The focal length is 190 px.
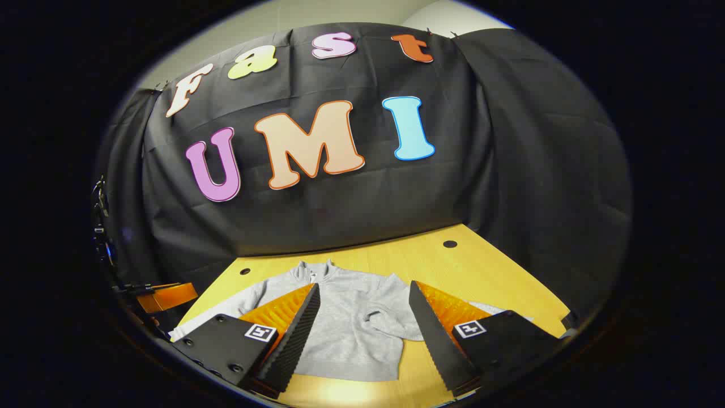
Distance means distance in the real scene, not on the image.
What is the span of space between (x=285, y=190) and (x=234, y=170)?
0.228m

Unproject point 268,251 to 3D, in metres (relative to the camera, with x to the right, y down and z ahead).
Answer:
(-0.414, 0.209, 0.699)

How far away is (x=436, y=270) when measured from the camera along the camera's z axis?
49.5cm

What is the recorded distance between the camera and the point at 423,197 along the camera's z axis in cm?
68.6

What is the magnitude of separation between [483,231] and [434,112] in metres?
0.681

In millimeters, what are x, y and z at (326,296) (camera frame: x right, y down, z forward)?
(-100, 269, 440)

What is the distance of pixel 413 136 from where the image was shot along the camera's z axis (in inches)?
24.68

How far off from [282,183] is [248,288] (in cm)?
43.5

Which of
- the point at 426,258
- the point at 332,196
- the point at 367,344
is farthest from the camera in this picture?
the point at 332,196

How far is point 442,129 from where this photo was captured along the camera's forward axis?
0.631 meters

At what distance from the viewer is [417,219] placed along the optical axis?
70.7 centimetres

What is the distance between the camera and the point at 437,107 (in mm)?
607

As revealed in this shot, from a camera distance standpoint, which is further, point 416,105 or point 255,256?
point 255,256

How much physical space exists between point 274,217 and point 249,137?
1.200 ft

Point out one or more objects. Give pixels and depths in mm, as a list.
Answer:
- sweatshirt [351,328]: 315 mm

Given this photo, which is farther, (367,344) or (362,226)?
(362,226)

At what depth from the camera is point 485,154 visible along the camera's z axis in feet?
2.227

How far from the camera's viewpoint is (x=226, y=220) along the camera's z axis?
623 millimetres
